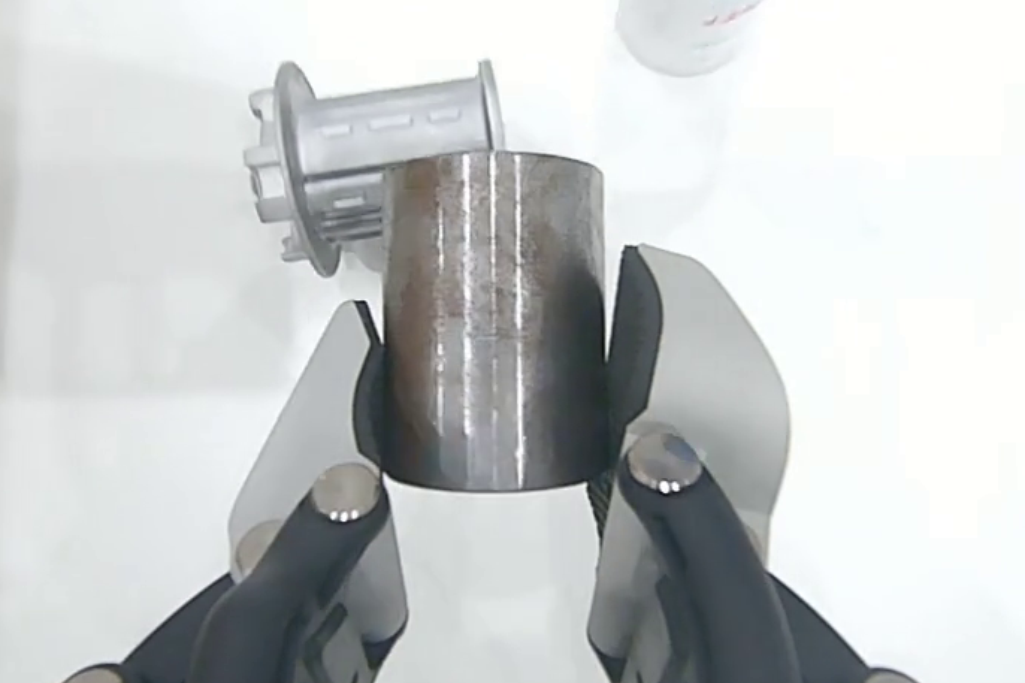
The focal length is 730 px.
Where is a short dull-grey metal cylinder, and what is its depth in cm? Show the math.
Position in the image: (490, 289)
Opposite edges: (496, 153), (496, 490)
Span in the image = 490 - 153 = 337 px
Physical span ≈ 5.0 cm
Distance = focal length × physical span / span in the image = 730 × 5.0 / 337 = 10.8 cm
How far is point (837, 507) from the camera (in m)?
0.212
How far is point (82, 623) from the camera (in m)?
0.231
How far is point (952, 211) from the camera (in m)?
0.212
